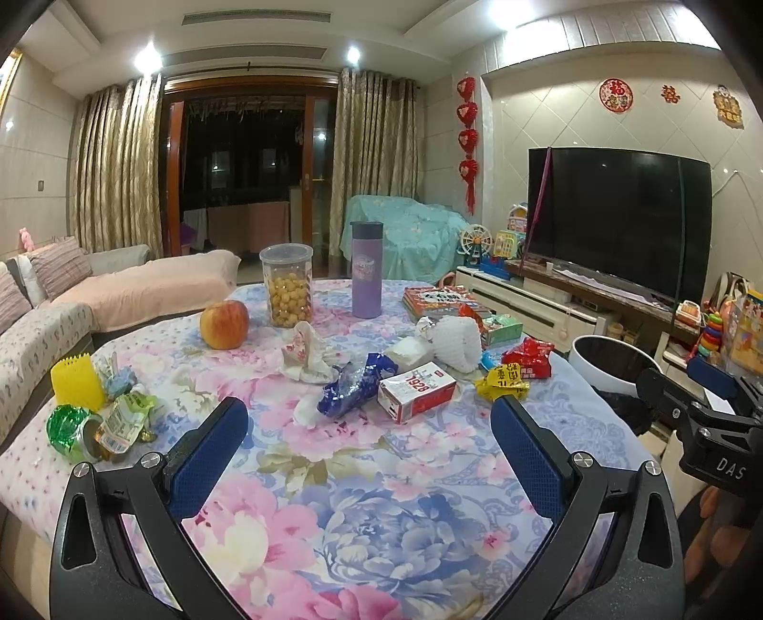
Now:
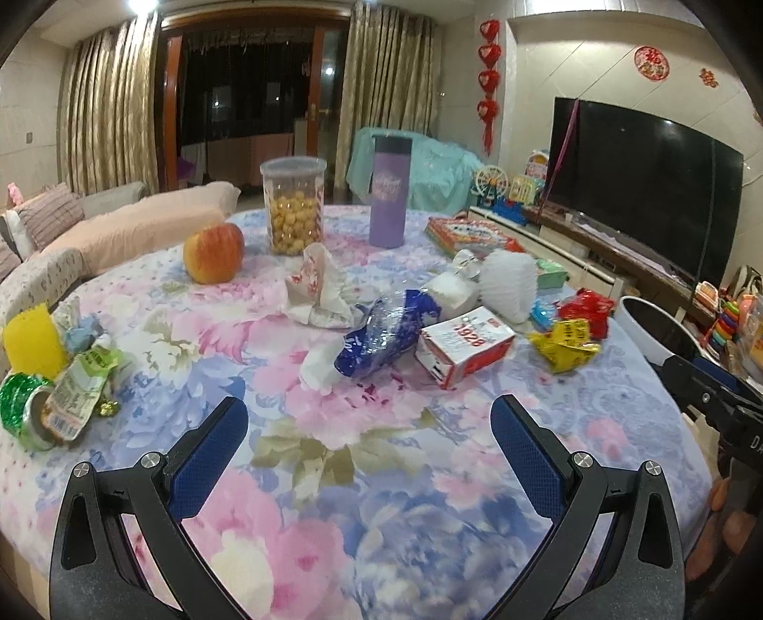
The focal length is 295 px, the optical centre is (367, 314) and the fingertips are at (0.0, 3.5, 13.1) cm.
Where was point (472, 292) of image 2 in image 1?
[427, 351]
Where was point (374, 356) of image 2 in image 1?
[342, 400]
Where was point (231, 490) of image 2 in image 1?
[242, 487]
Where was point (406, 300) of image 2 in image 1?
[367, 361]
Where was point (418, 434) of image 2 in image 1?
[374, 453]
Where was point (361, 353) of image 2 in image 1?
[334, 398]
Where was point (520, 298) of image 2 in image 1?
[465, 353]
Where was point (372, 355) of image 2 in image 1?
[341, 400]
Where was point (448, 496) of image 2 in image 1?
[394, 493]
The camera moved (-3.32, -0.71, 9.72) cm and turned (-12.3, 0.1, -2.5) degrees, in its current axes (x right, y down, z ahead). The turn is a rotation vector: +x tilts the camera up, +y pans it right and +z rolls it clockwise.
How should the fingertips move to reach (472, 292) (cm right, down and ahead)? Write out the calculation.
Match in image 1: (427, 351)
Lens distortion: too large to triangulate
Depth ≈ 31.0 cm
Right of the camera ≈ 11.7 cm
Down from the camera ≈ -2.4 cm
Offset = (right, down, depth) − fingertips = (11.7, -2.4, 31.0) − (0.0, 3.5, 13.1) = (11.7, -5.9, 17.9) cm
Between the fingers? no
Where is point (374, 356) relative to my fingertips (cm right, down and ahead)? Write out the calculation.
Match in image 1: (342, 400)
Lens distortion: small
Without the rotation = (342, 400) rotated by (12.3, -0.1, 2.5) degrees = (340, 333)
Disparity in x = 340 − 374 = -34 px
Pixels from centre = 340 − 367 = -27 px
Depth = (focal length × move right − pixels from centre × move ahead) ÷ disparity = (295 × (-3.32) − (-27) × 9.72) ÷ (-34) = (-979.4 − (-262.44)) ÷ (-34) = -716.96 ÷ (-34) = 21.1 cm
Right of the camera = (x − centre x) × depth ÷ focal length = (374 − 367) × 21.1 ÷ 295 = 0.5 cm
Down from the camera = (y − centre y) × depth ÷ focal length = (356 − 314) × 21.1 ÷ 295 = 3.0 cm
Offset = (right, down, depth) − fingertips = (0.5, 3.0, 21.1) − (0.0, 3.5, 13.1) = (0.5, -0.5, 8.0) cm
Between the fingers? no
